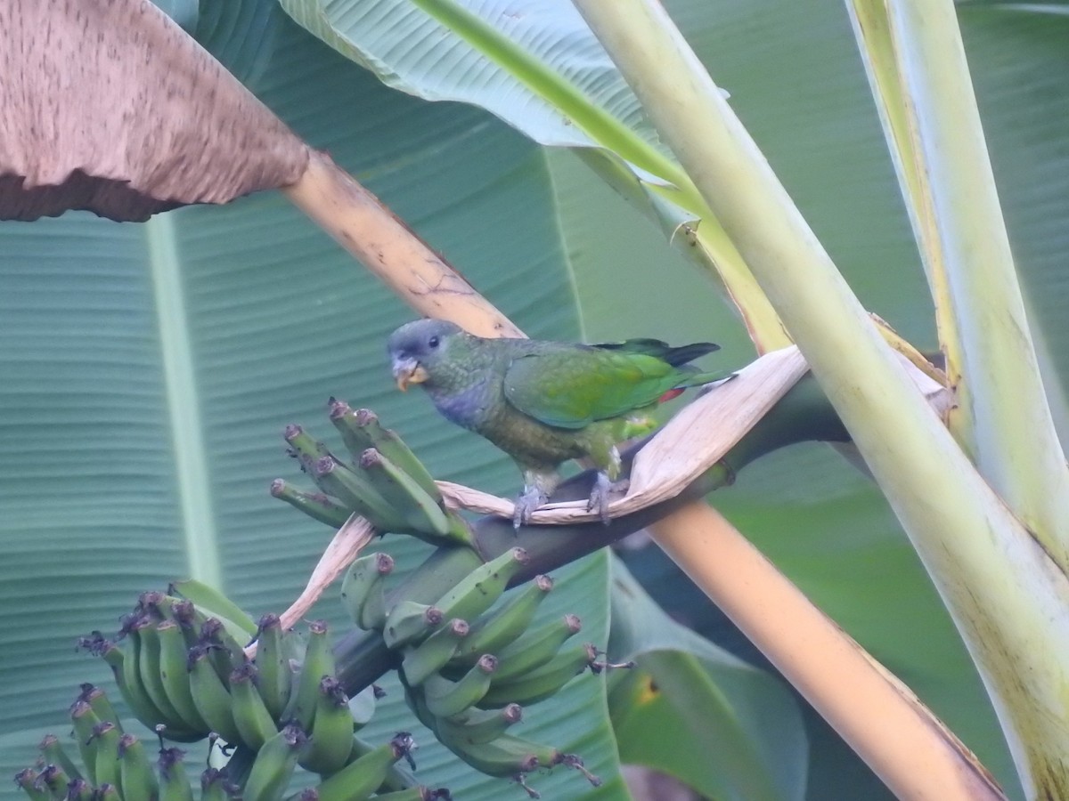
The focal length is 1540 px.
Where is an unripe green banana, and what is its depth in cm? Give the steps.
Location: (542, 678)
Edges: (482, 706), (597, 651)
Size in the image = √((597 − 482)² + (706 − 651)²) = 127 px
True size ≈ 8.1 cm
Distance = focal length × true size / size in the image = 1540 × 8.1 / 127 = 98.2 cm
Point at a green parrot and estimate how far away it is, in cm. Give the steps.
Location: (545, 396)
Edges: (395, 377), (725, 377)
Size in the image = 725 − 395 = 330 px
True size ≈ 26.4 cm
Distance = focal length × true size / size in the image = 1540 × 26.4 / 330 = 123.2 cm
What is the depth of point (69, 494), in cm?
134.3
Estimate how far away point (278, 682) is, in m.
0.929
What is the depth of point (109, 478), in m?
1.347
